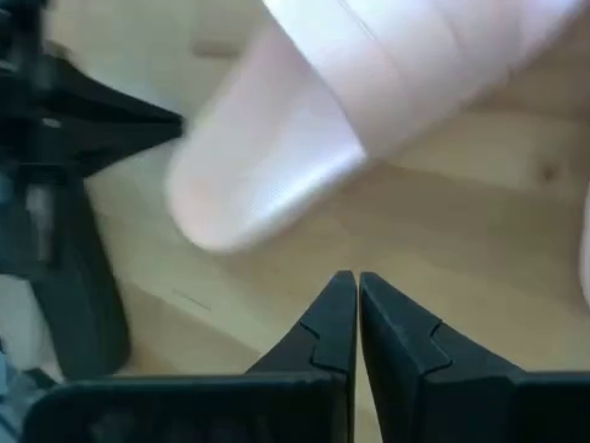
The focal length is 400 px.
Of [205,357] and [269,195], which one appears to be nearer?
[269,195]

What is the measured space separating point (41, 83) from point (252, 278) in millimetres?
160

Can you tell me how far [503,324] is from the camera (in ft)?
0.584

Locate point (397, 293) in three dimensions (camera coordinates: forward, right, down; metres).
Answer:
(0.089, 0.023, 0.016)

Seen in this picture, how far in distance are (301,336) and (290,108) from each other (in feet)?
0.596

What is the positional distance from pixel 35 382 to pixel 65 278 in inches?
7.25

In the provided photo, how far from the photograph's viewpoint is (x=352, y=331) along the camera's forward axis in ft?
0.233

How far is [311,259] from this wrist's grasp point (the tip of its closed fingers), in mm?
128

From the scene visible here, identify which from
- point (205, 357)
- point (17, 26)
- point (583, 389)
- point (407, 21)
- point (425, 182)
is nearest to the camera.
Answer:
point (583, 389)

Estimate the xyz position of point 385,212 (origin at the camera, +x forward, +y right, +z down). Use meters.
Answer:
(0.207, 0.047, -0.005)

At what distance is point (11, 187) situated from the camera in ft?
0.767

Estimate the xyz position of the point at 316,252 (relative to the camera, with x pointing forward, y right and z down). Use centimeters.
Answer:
(23.3, 1.3, 1.8)

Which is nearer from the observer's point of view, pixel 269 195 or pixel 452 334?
pixel 452 334

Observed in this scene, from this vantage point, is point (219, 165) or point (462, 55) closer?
point (462, 55)

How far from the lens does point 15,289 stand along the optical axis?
0.391m

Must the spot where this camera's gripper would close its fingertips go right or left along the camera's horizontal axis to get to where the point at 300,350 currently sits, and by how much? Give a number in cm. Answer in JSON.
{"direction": "left", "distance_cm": 1.9}

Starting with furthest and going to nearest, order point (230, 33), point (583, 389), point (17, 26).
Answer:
point (230, 33), point (17, 26), point (583, 389)

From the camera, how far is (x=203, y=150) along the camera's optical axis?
248 mm

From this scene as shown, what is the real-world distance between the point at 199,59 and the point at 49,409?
0.890 ft

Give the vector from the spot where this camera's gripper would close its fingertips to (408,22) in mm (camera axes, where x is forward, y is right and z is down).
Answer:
(37, 23, -92)

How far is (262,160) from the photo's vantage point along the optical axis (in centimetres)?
23.7

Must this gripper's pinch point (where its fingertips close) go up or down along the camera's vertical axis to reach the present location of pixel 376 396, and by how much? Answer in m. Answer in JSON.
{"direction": "down", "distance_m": 0.020}

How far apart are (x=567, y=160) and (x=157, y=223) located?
10.48 inches

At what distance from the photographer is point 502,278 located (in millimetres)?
177

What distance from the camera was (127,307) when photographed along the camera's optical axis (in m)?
0.341

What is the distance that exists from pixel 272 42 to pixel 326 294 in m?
0.189

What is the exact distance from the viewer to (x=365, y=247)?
0.215 metres
